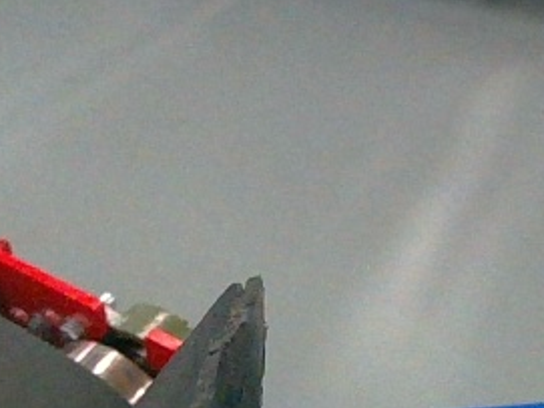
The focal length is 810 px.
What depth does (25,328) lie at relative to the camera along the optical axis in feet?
1.643

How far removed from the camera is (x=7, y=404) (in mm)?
434

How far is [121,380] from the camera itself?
0.469 meters

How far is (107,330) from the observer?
1.595 feet
